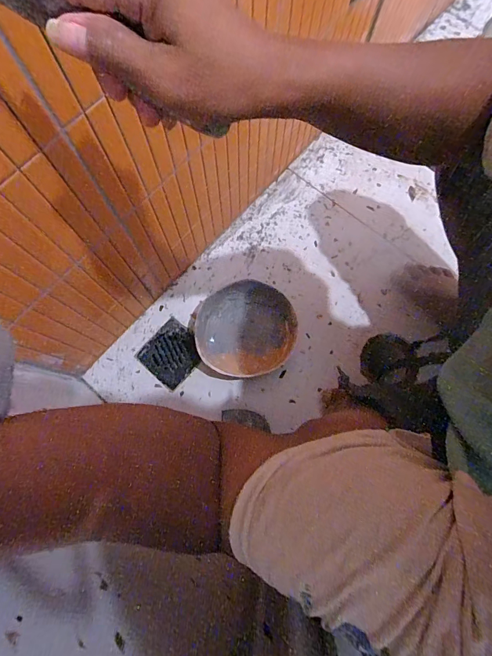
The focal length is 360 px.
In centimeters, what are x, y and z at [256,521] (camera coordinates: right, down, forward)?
(0.6, 11.5, 21.4)

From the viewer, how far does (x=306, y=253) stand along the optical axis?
776 mm

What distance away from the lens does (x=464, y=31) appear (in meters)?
0.988

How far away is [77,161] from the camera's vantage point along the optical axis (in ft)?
1.176

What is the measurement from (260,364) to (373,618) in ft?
1.792

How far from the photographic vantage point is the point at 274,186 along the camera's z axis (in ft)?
2.699

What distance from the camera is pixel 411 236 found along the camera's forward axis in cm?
78.0

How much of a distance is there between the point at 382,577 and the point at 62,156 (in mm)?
410

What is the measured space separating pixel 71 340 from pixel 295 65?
53.1cm

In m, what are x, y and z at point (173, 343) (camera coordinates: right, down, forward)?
(-0.148, 0.033, 0.735)

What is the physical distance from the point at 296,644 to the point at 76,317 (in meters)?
0.503

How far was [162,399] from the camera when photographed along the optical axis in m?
0.708

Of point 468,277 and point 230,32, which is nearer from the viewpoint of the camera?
point 230,32

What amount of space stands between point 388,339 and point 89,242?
0.574m

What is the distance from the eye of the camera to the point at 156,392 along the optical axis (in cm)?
70.8

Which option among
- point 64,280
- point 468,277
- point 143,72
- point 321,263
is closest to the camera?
point 143,72

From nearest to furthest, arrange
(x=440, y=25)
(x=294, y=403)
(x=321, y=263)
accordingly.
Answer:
(x=294, y=403)
(x=321, y=263)
(x=440, y=25)

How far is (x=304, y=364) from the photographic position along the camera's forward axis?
2.364 ft

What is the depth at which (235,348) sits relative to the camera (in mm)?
717

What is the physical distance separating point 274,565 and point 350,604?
0.044m

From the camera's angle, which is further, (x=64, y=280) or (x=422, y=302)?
(x=422, y=302)

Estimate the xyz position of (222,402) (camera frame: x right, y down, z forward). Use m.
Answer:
(-0.045, 0.142, 0.690)

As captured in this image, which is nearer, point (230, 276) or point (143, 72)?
point (143, 72)
